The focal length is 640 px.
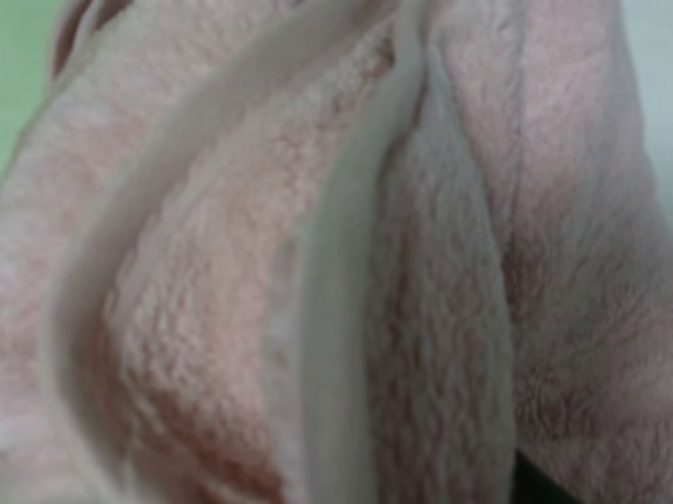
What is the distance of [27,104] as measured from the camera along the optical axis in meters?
0.182
